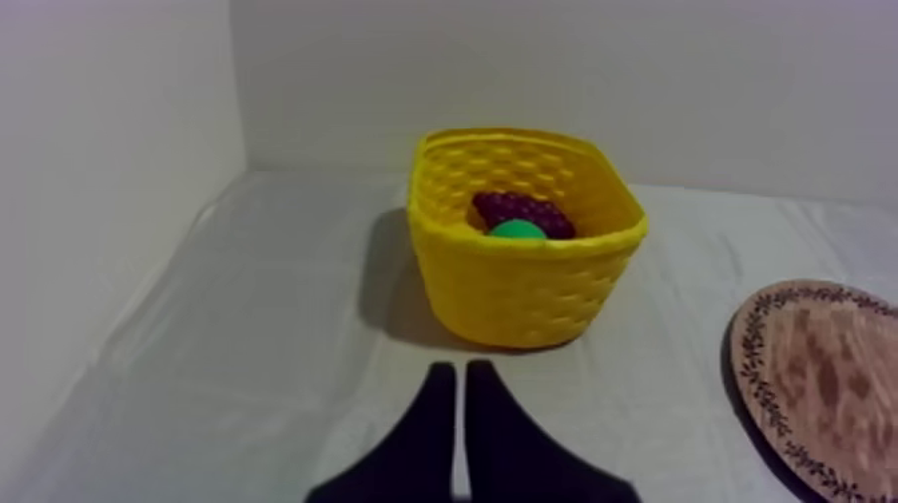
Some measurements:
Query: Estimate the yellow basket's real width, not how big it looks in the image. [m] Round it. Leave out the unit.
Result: 0.17
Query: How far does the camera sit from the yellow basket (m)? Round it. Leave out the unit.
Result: 0.37
